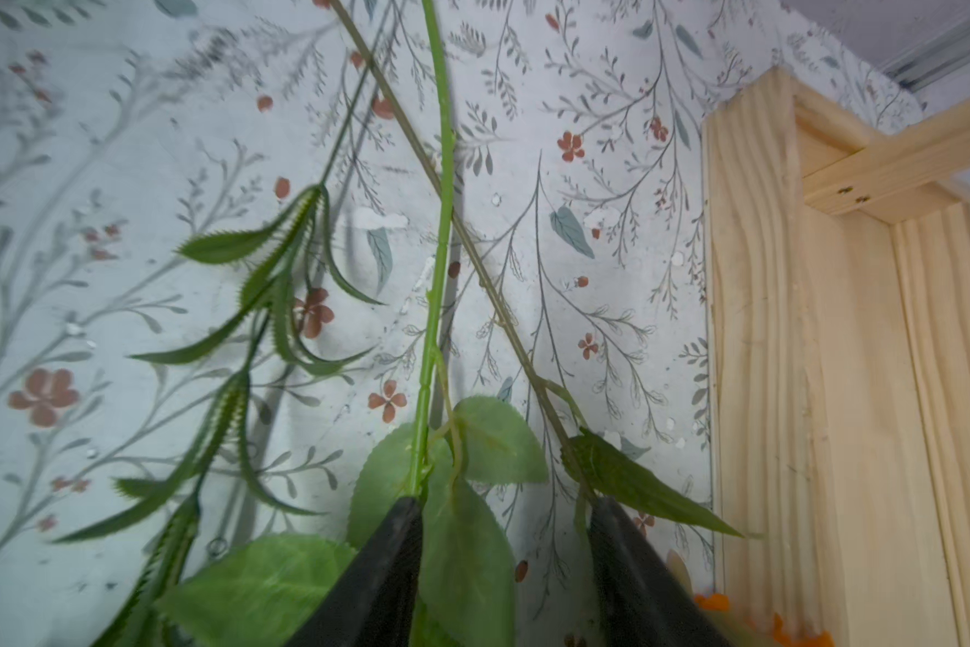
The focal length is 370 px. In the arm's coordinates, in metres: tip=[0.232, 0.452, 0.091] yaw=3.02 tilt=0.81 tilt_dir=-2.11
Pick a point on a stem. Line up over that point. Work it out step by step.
Stem: pixel (540, 393)
Spot straight below the gripper: (448, 482)
Gap right in the image ≈ 0.047 m
Gap up in the image ≈ 0.035 m
Image right, in the arm's axes = (cos(yaw), sin(yaw)) = (cos(3.02), sin(3.02)) = (-0.993, 0.121)
Image up, in the arm's axes = (-sin(yaw), cos(yaw)) = (-0.121, -0.993)
Move = gap right · image right + gap up · image up = 0.047 · (-0.993, 0.121) + 0.035 · (-0.121, -0.993) = (-0.051, -0.029) m
Goal = tip + move = (0.232, 0.452) + (-0.051, -0.029) = (0.181, 0.423) m
Length of the move = √((-0.051)² + (-0.029)²) = 0.059 m
Lined up before the move (within 0.02 m)? 0.059 ≥ 0.02, so no
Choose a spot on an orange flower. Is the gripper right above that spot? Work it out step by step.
Orange flower: pixel (394, 397)
Spot straight below the gripper: (448, 482)
Gap right in the image ≈ -0.022 m
Gap up in the image ≈ 0.032 m
Image right, in the arm's axes = (cos(yaw), sin(yaw)) = (cos(3.02), sin(3.02)) = (-0.993, 0.121)
Image up, in the arm's axes = (-sin(yaw), cos(yaw)) = (-0.121, -0.993)
Move = gap right · image right + gap up · image up = -0.022 · (-0.993, 0.121) + 0.032 · (-0.121, -0.993) = (0.018, -0.034) m
Goal = tip + move = (0.232, 0.452) + (0.018, -0.034) = (0.250, 0.418) m
Length of the move = √(0.018² + (-0.034)²) = 0.038 m
Lined up (within 0.02 m)? 0.038 ≥ 0.02, so no
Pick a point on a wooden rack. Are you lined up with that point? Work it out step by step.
Wooden rack: pixel (874, 455)
Spot straight below the gripper: (448, 482)
Gap right in the image ≈ 0.316 m
Gap up in the image ≈ -0.001 m
Image right, in the arm's axes = (cos(yaw), sin(yaw)) = (cos(3.02), sin(3.02)) = (-0.993, 0.121)
Image up, in the arm's axes = (-sin(yaw), cos(yaw)) = (-0.121, -0.993)
Move = gap right · image right + gap up · image up = 0.316 · (-0.993, 0.121) + (-0.001) · (-0.121, -0.993) = (-0.314, 0.039) m
Goal = tip + move = (0.232, 0.452) + (-0.314, 0.039) = (-0.082, 0.491) m
Length of the move = √((-0.314)² + 0.039²) = 0.316 m
Lined up (within 0.02 m)? 0.316 ≥ 0.02, so no
